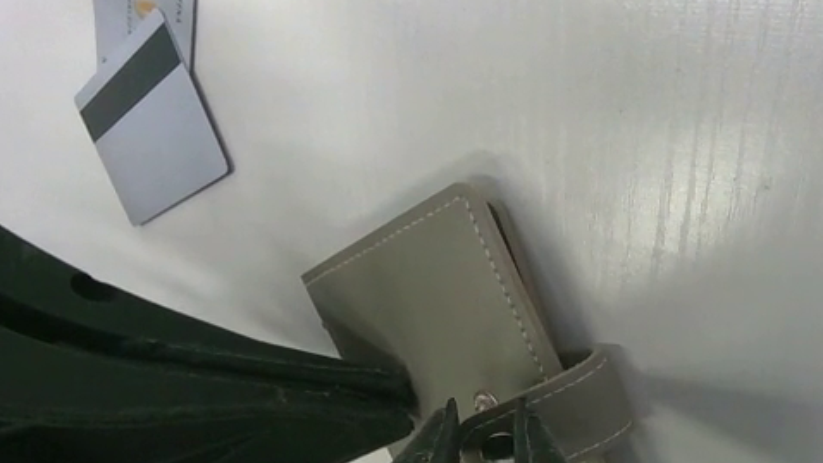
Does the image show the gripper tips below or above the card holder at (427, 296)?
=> Below
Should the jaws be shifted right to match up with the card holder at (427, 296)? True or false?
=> False
